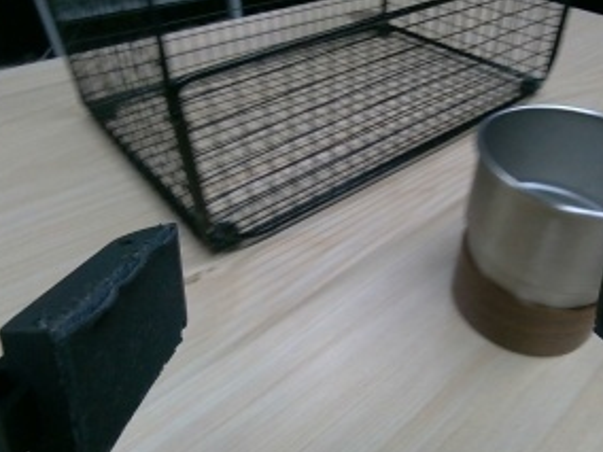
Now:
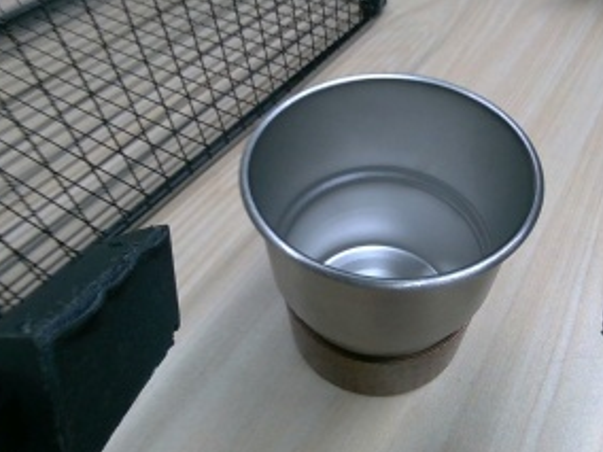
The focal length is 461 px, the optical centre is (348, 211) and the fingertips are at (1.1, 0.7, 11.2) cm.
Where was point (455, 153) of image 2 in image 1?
out of view
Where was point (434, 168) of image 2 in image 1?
[593, 187]
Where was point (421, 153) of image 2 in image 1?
[585, 175]
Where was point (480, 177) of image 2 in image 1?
out of view
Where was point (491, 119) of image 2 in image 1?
out of view
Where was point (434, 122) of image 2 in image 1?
[601, 149]
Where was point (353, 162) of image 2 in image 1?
[530, 175]
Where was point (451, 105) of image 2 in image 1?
out of view
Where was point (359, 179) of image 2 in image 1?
[531, 188]
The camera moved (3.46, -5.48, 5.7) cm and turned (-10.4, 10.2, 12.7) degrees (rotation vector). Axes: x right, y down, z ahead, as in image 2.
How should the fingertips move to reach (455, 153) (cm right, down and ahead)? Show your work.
Same point in image 1: out of view, so can't triangulate
Depth: about 15.3 cm
Right of the camera = (x - centre x) * depth / focal length = (455 - 348) * 15.3 / 461 = 3.6 cm
Down from the camera = (y - centre y) * depth / focal length = (153 - 211) * 15.3 / 461 = -1.9 cm
From the fingertips = (right, down, depth) - fingertips = (3.6, -1.9, 15.3) - (1.1, 0.7, 11.2) = (2.5, -2.6, 4.1) cm
Between the fingers? no
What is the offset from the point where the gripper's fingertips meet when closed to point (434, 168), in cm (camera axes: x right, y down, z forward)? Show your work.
Same point in image 1: (593, 187)
Lens distortion: small
Without the rotation = (593, 187) rotated by (10.4, -10.2, -12.7) degrees = (483, 64)
Parallax in y = 64 - 168 = -104 px
Pixels from centre = 64 - 211 = -147 px
Depth = (focal length * move down - pixels from centre * move ahead) / parallax = (461 * (-5.48) - (-147) * 5.7) / (-104) = (-2526.28 - (-837.9)) / (-104) = -1688.38 / (-104) = 16.2 cm
Right of the camera = (x - centre x) * depth / focal length = (434 - 348) * 16.2 / 461 = 3.0 cm
Down from the camera = (y - centre y) * depth / focal length = (168 - 211) * 16.2 / 461 = -1.5 cm
From the fingertips = (right, down, depth) - fingertips = (3.0, -1.5, 16.2) - (1.1, 0.7, 11.2) = (1.9, -2.2, 5.0) cm
Between the fingers? no
